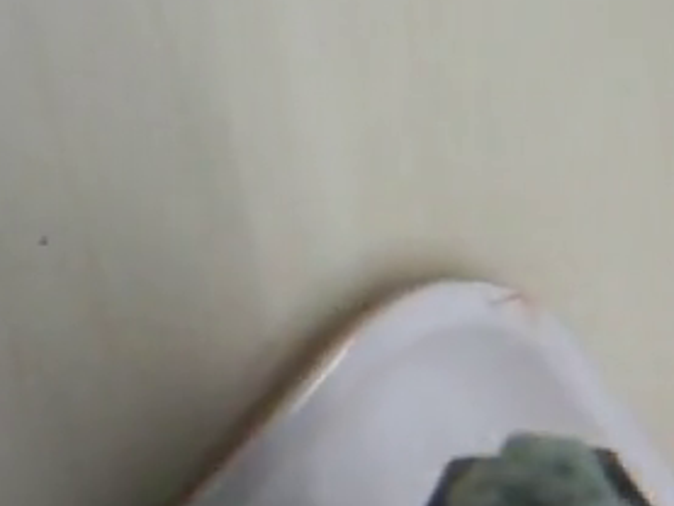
### Let me know the depth of pixel <198, 176>. Use a full sentence.
From the viewpoint of this photo, pixel <198, 176> is 0.165 m away.

### Compare the depth of pixel <351, 207> and pixel <594, 188>. Which is farther? Use a full sentence.
Of the two, pixel <351, 207> and pixel <594, 188>, the farther is pixel <594, 188>.

### If I'm looking through this camera, how far away is pixel <176, 210>? Use a full sentence.
By my estimate, pixel <176, 210> is 0.164 m from the camera.

### How much distance separates the camera from pixel <281, 295>? Use a full sentence.
The depth of pixel <281, 295> is 0.175 m.

### What's the front-to-back distance from pixel <276, 203> to pixel <604, 370>, relative to the camera? Use a full sentence.
Subtracting the depth of pixel <276, 203> from that of pixel <604, 370> gives 0.045 m.

### What is the distance between pixel <276, 203> and pixel <351, 207>, measured point to point? Use a full sentence.
A string stretched from pixel <276, 203> to pixel <351, 207> would measure 0.013 m.

### How far is pixel <281, 295> located from pixel <594, 188>? Use a full sentence.
The 3D distance between pixel <281, 295> and pixel <594, 188> comes to 0.064 m.

